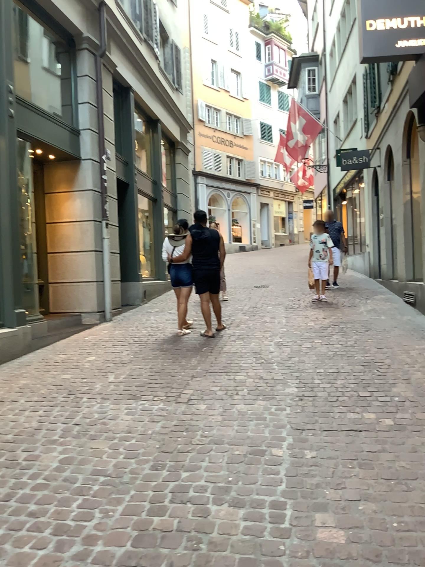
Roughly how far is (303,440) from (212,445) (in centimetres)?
56

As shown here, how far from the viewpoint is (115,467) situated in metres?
2.70

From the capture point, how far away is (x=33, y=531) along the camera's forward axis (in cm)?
214

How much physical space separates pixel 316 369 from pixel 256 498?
223 cm

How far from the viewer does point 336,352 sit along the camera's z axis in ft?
16.1

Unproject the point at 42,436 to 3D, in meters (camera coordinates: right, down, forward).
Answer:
(-1.14, 1.07, 3.17)

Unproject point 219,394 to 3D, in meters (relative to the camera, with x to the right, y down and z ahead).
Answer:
(0.06, 0.96, 3.88)

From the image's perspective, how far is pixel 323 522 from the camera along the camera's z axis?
6.83ft

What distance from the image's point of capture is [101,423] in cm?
336

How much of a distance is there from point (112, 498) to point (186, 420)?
101cm

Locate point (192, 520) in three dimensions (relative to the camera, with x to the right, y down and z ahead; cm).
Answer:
(-9, 111, 215)

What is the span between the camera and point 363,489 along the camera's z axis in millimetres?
2322

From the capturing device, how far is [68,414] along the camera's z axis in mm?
3555

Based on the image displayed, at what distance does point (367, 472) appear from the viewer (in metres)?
2.49

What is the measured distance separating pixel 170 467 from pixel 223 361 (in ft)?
7.38

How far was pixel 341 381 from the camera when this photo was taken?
13.2 feet
